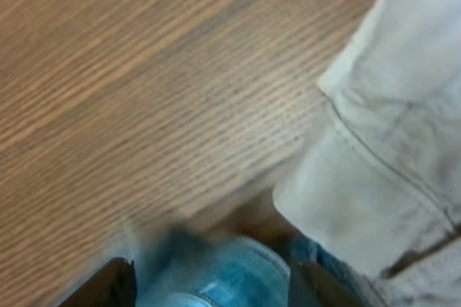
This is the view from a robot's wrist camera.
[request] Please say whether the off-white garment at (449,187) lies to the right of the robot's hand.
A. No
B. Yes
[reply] B
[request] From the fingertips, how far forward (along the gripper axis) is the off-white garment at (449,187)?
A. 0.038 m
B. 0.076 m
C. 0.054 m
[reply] A
